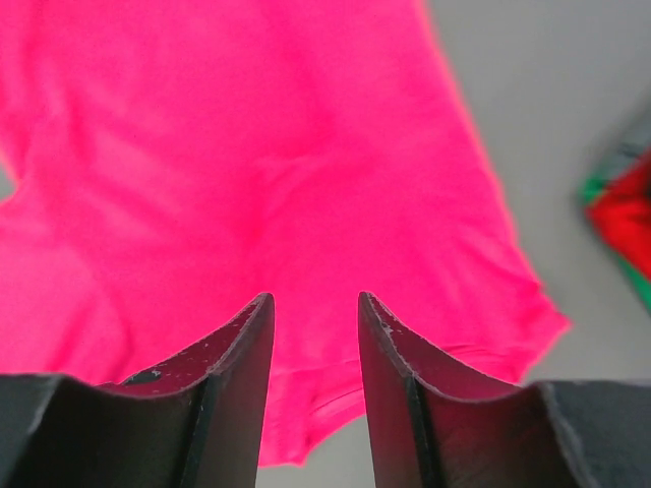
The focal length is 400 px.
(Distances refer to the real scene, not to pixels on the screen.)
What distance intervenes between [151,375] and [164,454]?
26 mm

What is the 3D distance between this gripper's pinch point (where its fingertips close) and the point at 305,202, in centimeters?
14.6

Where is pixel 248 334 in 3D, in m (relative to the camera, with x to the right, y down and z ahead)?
(-0.019, 0.022, 0.100)

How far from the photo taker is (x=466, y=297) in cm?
30.7

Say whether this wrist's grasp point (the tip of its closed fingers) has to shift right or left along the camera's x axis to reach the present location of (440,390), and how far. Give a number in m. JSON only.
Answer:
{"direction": "right", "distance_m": 0.022}

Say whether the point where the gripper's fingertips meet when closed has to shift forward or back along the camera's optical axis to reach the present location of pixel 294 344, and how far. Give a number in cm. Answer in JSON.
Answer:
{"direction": "forward", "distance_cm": 13.7}

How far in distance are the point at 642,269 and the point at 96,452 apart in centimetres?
36.7

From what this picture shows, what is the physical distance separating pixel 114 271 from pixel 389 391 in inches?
9.53

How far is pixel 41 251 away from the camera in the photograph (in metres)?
0.261

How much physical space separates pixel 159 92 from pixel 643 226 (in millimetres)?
354

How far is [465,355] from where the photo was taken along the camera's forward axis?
310 millimetres

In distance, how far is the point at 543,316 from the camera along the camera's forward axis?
1.035ft

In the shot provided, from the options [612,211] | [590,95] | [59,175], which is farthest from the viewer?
[590,95]

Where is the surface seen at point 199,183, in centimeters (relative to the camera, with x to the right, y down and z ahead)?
(-8.7, -4.4, 27.6)

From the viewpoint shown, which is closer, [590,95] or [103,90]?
[103,90]

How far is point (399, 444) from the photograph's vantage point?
7.3 cm

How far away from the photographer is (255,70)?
0.917 feet

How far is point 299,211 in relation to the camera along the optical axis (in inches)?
11.23

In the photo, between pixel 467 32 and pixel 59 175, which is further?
pixel 467 32

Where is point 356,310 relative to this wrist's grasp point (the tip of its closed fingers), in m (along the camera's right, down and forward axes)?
(0.027, 0.026, 0.144)

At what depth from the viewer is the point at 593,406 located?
3.3 cm

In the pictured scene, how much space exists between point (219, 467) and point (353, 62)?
280 mm

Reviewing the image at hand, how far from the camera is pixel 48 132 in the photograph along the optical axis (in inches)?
10.15

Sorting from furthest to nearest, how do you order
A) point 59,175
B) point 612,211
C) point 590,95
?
point 590,95
point 612,211
point 59,175

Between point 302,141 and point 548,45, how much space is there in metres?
0.216

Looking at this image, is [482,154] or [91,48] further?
[482,154]

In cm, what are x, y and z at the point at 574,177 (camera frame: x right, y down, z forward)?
(20.4, -5.7, 32.4)
